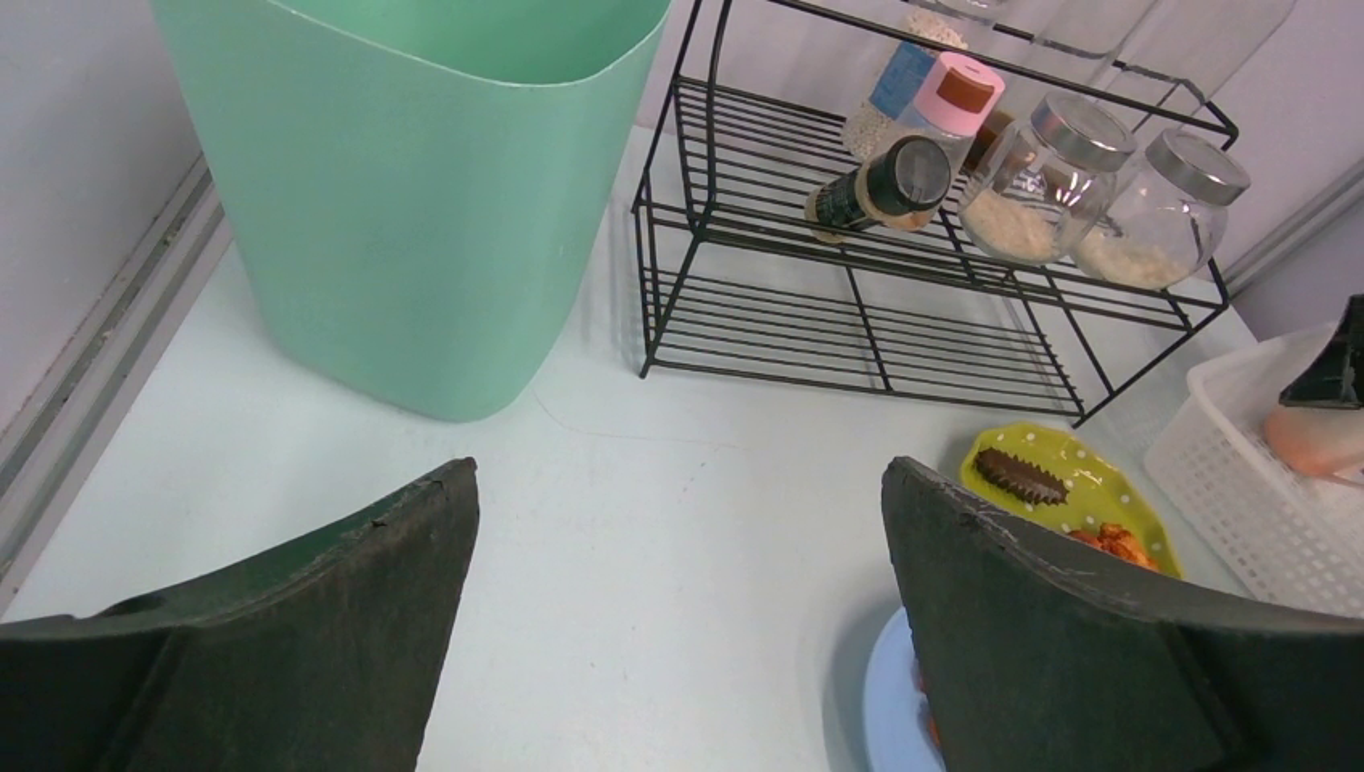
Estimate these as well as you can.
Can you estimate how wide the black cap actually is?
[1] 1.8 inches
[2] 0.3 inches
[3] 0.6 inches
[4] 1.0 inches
1
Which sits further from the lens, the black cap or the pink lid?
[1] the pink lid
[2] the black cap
1
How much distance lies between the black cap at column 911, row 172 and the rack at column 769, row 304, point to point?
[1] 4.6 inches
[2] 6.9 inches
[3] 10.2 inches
3
